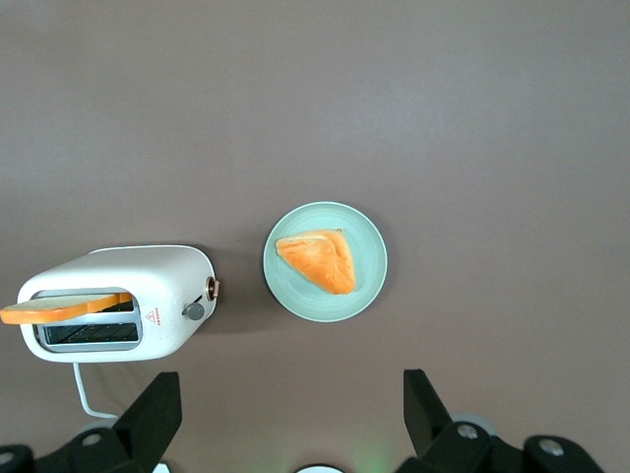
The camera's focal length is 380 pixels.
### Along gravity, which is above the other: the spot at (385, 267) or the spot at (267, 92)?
The spot at (385, 267)

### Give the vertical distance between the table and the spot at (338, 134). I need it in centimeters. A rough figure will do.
0 centimeters

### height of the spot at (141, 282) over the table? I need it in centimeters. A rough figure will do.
16 centimeters

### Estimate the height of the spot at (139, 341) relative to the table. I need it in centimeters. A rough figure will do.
16 centimeters

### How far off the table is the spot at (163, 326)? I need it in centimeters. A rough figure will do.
16 centimeters

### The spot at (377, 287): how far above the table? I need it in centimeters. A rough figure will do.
2 centimeters

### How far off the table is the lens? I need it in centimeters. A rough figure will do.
62 centimeters

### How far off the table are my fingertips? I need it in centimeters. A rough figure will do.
48 centimeters

